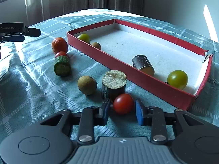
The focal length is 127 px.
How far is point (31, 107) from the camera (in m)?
0.143
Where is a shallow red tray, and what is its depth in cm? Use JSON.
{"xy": [140, 75], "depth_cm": 18.4}
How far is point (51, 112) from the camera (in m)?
0.146
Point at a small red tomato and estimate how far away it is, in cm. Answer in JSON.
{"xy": [61, 53], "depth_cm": 23.0}
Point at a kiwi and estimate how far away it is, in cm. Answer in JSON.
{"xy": [87, 85], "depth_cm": 16.8}
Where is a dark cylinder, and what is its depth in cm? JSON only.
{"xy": [143, 64], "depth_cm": 19.5}
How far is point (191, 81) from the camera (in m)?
0.219
